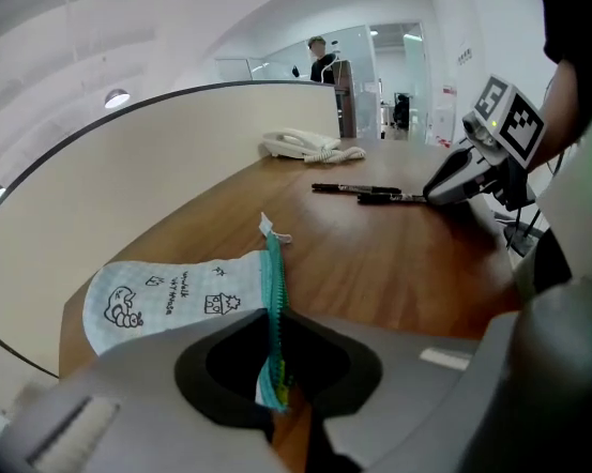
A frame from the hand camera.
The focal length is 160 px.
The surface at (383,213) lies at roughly 22 cm from the camera.
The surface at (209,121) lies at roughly 33 cm from the camera.
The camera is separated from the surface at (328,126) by 86 cm.
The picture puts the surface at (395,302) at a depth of 13 cm.
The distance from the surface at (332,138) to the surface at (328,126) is 51 cm.
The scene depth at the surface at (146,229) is 28 cm.
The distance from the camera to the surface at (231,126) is 39 cm.
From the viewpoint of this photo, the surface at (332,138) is 48 cm away.
